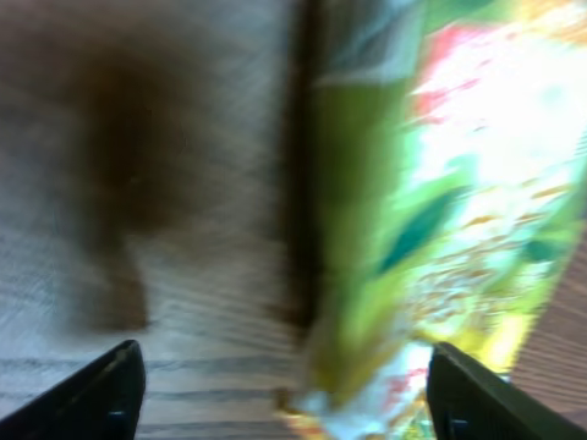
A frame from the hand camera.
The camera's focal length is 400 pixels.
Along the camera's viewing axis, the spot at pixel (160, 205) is 9.5 cm out.
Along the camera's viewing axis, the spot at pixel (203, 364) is 11.2 cm out.
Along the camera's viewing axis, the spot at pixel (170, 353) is 10.8 cm out.
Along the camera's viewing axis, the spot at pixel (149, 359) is 10.7 cm out.
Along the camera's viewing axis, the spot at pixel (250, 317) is 11.2 cm out.
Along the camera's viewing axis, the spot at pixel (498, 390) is 7.0 cm out.
